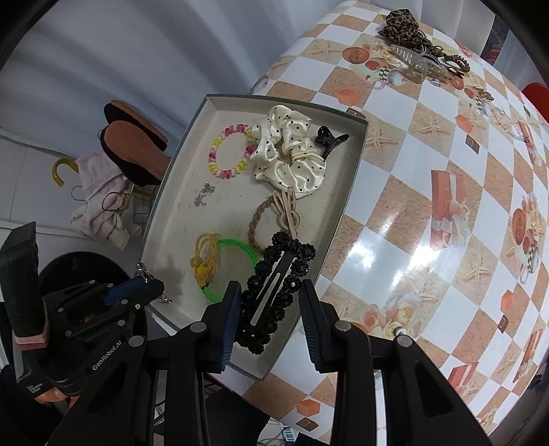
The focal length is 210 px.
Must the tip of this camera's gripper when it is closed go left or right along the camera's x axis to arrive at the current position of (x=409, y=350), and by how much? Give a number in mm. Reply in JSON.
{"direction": "right", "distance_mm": 50}

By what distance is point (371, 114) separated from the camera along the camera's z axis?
0.21m

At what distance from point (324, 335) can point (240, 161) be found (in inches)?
8.40

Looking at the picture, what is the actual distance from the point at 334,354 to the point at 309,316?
2.5 cm

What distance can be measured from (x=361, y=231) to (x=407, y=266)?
0.06 metres

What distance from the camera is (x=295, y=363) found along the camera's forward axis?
0.21 m

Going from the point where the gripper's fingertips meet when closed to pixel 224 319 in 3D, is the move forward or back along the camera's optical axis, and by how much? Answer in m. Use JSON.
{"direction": "back", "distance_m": 0.047}

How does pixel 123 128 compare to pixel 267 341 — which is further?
pixel 123 128

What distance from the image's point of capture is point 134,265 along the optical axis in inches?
27.35

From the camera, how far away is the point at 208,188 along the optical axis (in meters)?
0.25

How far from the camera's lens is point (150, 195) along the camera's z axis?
74.7 centimetres

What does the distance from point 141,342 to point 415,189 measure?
0.26 metres

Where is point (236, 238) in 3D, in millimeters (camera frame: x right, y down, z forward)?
(-36, 5, 234)

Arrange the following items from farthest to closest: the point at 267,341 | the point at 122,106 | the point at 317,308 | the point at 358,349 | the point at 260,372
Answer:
the point at 122,106 > the point at 260,372 > the point at 267,341 > the point at 317,308 > the point at 358,349

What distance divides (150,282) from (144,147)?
1.263ft

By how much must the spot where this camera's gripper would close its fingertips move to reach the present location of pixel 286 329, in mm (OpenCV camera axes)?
(18, 66, 82)

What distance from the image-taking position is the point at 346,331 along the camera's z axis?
71 mm

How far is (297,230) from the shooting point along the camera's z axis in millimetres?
217

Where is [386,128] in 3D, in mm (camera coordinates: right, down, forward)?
(141, -127, 201)

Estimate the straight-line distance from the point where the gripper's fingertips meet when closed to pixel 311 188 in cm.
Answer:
12.0

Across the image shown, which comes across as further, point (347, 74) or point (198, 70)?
point (198, 70)

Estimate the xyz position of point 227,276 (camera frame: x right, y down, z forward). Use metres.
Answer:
(-0.047, 0.048, 0.234)

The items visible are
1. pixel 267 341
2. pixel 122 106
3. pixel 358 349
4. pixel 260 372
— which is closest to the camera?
pixel 358 349

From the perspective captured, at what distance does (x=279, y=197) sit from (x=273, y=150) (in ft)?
0.16

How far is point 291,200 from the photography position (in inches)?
8.12

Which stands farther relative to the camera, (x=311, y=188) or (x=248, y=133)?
(x=248, y=133)

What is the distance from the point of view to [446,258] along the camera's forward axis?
0.557 feet
